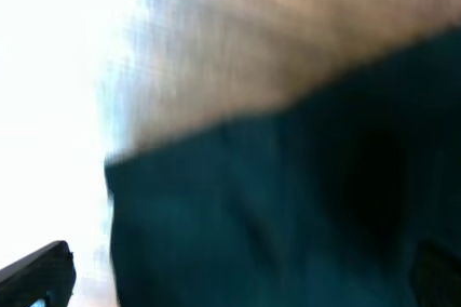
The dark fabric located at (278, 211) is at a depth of 114 mm.
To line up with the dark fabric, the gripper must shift right.
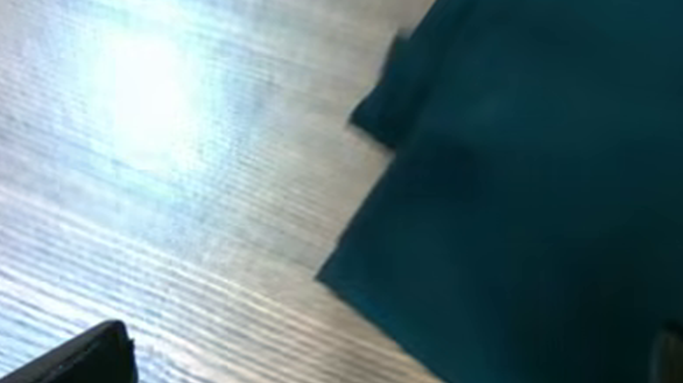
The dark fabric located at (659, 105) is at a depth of 196 mm.
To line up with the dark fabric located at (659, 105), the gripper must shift right.
